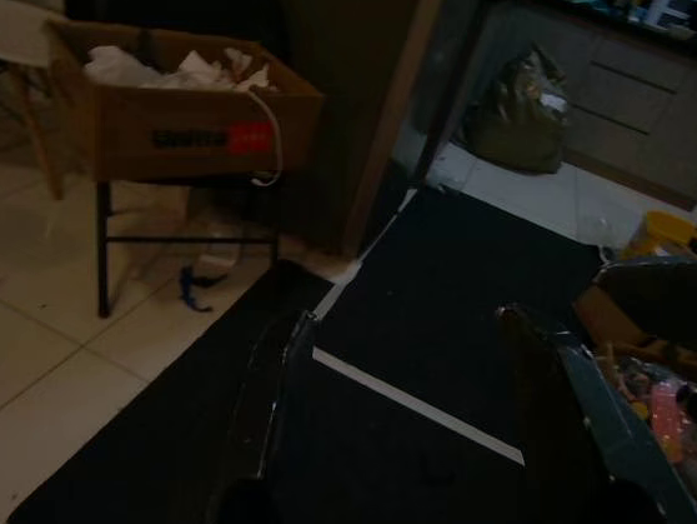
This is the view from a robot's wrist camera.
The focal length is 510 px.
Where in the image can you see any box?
(x=179, y=118)

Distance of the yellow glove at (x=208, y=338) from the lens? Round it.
I can't find the yellow glove in this picture.

